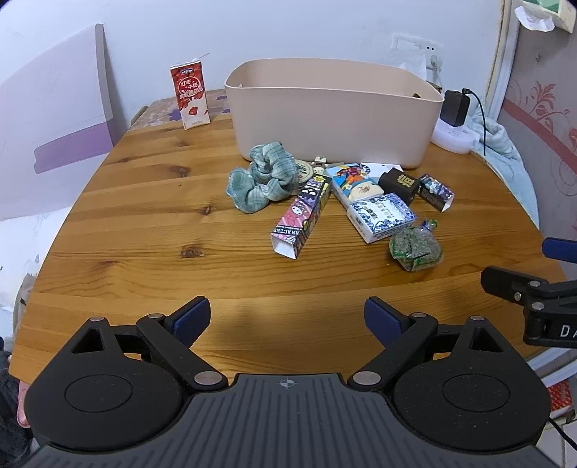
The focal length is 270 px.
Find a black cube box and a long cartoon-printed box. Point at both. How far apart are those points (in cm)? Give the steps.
Black cube box: at (401, 184), depth: about 29.2 cm
Long cartoon-printed box: at (291, 233), depth: about 25.4 cm
Offset in the image plane: about 14.2 cm
Depth offset = 29.2 - 25.4 = 3.8 cm
Straight-line distance = sqrt(offset in the image plane^2 + depth offset^2) = sqrt(14.2^2 + 3.8^2) = 14.7 cm
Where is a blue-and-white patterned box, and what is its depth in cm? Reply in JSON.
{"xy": [379, 216], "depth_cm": 26.8}
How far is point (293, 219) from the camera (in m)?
0.27
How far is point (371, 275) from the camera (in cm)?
24.8
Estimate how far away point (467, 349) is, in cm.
6.5
